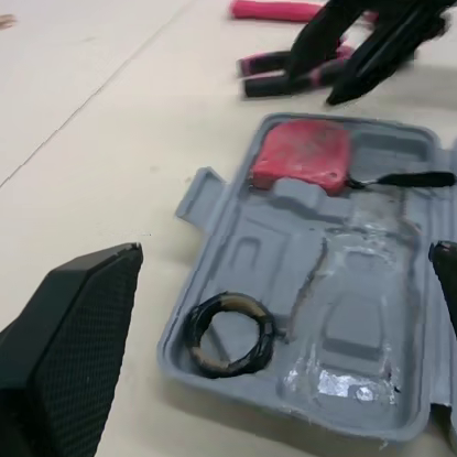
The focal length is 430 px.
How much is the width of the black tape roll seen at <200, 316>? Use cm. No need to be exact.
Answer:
4 cm
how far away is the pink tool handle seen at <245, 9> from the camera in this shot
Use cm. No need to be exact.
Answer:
47 cm
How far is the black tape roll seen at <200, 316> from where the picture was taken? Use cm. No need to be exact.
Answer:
21 cm
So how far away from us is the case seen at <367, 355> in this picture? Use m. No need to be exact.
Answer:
0.20 m
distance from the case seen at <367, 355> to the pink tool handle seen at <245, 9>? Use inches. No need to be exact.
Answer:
16 in
